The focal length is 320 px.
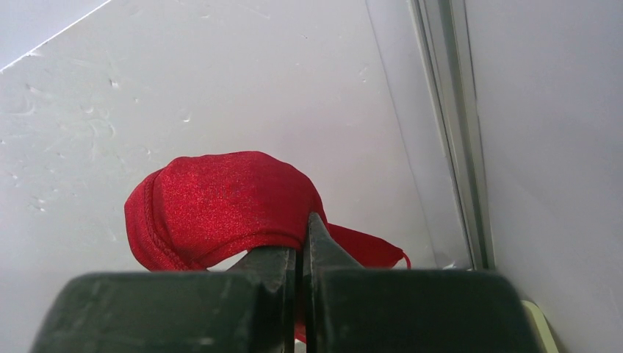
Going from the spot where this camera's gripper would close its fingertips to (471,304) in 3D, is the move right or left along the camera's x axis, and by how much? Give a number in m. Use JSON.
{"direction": "right", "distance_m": 0.020}

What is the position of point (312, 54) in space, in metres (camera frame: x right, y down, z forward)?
(0.004, -0.115, 0.288)

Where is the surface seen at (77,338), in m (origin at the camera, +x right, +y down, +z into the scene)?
(-0.022, 0.015, 0.030)

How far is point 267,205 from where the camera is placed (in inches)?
4.28

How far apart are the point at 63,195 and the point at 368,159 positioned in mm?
347

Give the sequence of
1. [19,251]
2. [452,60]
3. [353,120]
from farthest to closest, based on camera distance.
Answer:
[19,251], [353,120], [452,60]

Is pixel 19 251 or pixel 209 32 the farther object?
pixel 19 251

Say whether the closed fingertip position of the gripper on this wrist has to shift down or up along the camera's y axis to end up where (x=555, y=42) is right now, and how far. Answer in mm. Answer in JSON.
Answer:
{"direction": "up", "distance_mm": 97}

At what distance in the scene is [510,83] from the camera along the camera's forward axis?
23.6 cm

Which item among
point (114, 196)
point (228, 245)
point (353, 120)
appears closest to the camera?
point (228, 245)

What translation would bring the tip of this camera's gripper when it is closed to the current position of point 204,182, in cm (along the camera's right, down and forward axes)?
(-3.4, -1.7, -3.5)

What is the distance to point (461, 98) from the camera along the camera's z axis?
307mm

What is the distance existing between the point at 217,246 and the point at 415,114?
293 mm

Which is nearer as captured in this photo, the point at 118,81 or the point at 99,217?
the point at 118,81

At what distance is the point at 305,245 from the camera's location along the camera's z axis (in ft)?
0.334

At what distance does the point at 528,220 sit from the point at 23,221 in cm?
55.5

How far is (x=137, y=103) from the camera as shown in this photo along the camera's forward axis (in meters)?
0.298

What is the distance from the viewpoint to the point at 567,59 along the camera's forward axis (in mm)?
176

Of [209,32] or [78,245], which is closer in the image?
[209,32]

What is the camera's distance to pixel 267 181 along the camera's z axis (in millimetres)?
118

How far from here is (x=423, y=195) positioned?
424mm

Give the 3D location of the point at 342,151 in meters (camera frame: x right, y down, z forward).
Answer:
(0.039, -0.033, 0.359)

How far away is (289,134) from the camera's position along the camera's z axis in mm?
337

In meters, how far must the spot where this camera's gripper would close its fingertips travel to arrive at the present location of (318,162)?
0.220

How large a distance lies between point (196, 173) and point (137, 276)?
87 millimetres

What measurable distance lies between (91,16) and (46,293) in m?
0.409

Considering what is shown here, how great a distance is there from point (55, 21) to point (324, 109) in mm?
238
